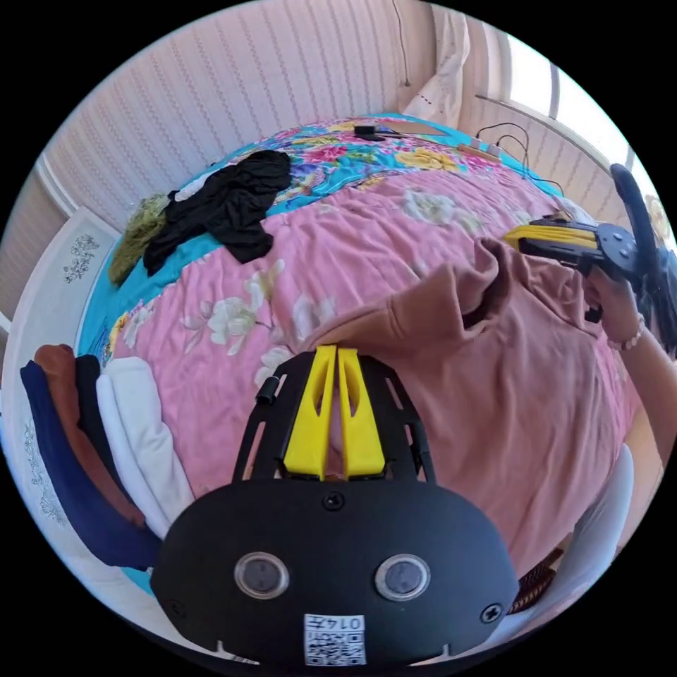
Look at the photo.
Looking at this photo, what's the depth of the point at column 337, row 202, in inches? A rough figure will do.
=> Roughly 13 inches.
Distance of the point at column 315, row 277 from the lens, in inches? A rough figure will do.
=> Roughly 11 inches from the viewpoint.
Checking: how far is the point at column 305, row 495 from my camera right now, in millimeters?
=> About 47 millimeters from the camera.
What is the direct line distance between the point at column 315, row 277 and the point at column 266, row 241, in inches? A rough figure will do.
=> Estimated: 5 inches.
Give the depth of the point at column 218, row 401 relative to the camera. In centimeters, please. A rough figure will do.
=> That's 23 centimeters.
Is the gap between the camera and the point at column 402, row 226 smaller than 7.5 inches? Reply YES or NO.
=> NO
